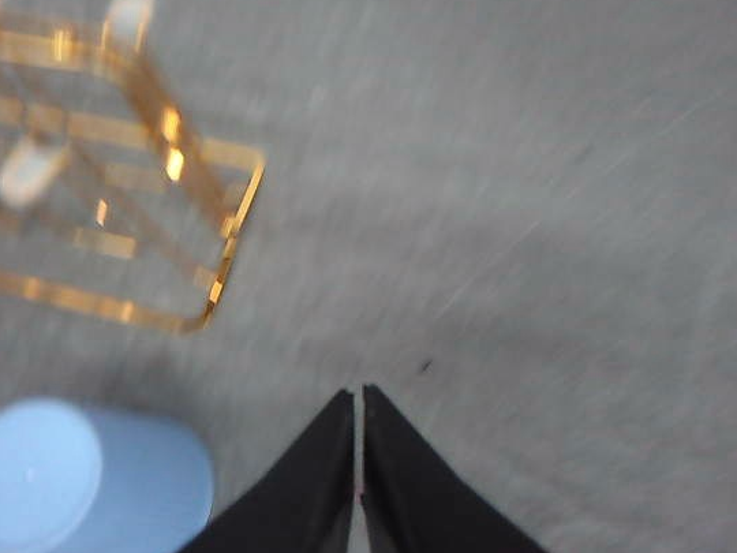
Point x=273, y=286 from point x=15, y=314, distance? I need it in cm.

About 15.6cm.

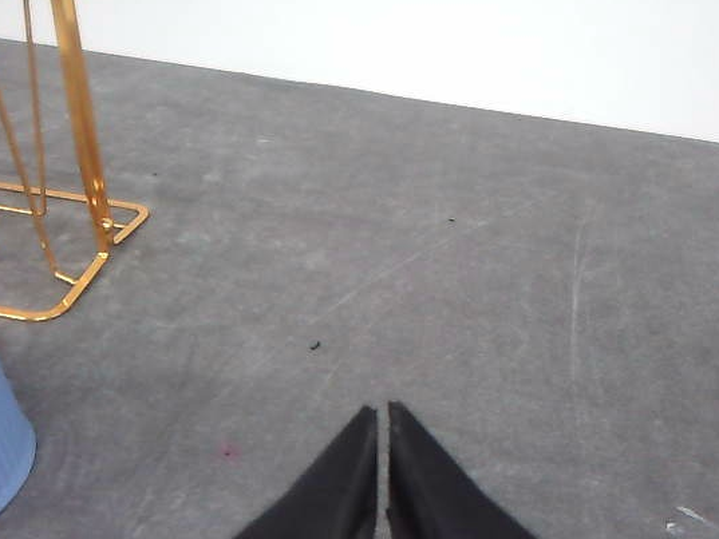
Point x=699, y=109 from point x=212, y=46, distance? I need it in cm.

About 55.2cm.

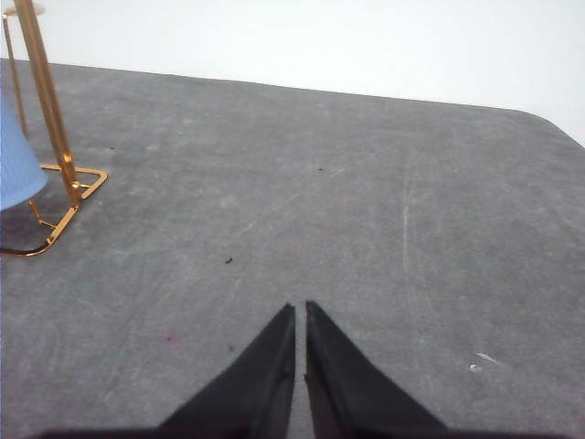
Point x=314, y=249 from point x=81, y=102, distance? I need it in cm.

About 40.8cm.

